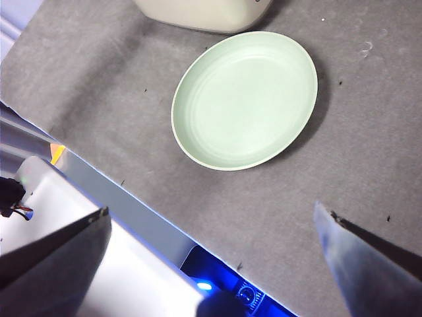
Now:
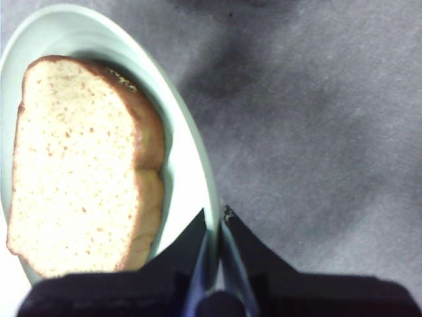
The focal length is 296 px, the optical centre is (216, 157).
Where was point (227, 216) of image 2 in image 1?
on the gripper
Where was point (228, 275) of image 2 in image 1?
on the gripper
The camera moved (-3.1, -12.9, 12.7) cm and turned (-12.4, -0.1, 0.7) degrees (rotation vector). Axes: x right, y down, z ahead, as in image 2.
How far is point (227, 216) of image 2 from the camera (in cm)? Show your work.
Match in image 1: it moves with the camera, so can't triangulate
Estimated depth ~ 12.0 cm
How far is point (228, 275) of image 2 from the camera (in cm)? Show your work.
Match in image 1: it moves with the camera, so can't triangulate
Estimated depth ~ 10.2 cm
